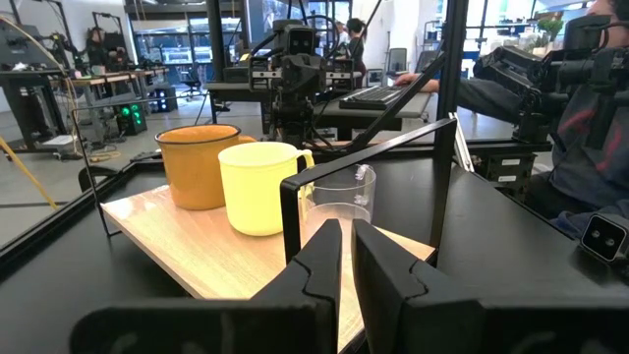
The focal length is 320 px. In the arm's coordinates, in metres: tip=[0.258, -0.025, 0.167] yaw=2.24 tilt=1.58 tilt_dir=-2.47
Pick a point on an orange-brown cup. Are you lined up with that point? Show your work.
Orange-brown cup: at (193, 144)
Going straight down, the gripper lands: below the image
Error right in the image ~ -0.167 m
Error up in the image ~ 0.292 m
Image right, in the arm's axes = (cos(yaw), sin(yaw)) = (cos(2.24), sin(2.24)) = (-0.620, 0.784)
Image up, in the arm's axes = (-sin(yaw), cos(yaw)) = (-0.784, -0.620)
Move = error right * image right + error up * image up = -0.167 * (-0.620, 0.784) + 0.292 * (-0.784, -0.620) = (-0.125, -0.312) m
Goal = tip + move = (0.258, -0.025) + (-0.125, -0.312) = (0.133, -0.337) m
Distance to move = sqrt((-0.125)**2 + (-0.312)**2) = 0.336 m
Lined up (within 0.02 m)? 0.336 >= 0.02, so no
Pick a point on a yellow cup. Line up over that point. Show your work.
Yellow cup: at (248, 200)
Going straight down, the gripper lands: below the image
Error right in the image ~ -0.087 m
Error up in the image ~ 0.218 m
Image right, in the arm's axes = (cos(yaw), sin(yaw)) = (cos(2.24), sin(2.24)) = (-0.620, 0.784)
Image up, in the arm's axes = (-sin(yaw), cos(yaw)) = (-0.784, -0.620)
Move = error right * image right + error up * image up = -0.087 * (-0.620, 0.784) + 0.218 * (-0.784, -0.620) = (-0.117, -0.203) m
Goal = tip + move = (0.258, -0.025) + (-0.117, -0.203) = (0.141, -0.228) m
Distance to move = sqrt((-0.117)**2 + (-0.203)**2) = 0.234 m
Lined up before the move (within 0.02 m)? 0.234 >= 0.02, so no
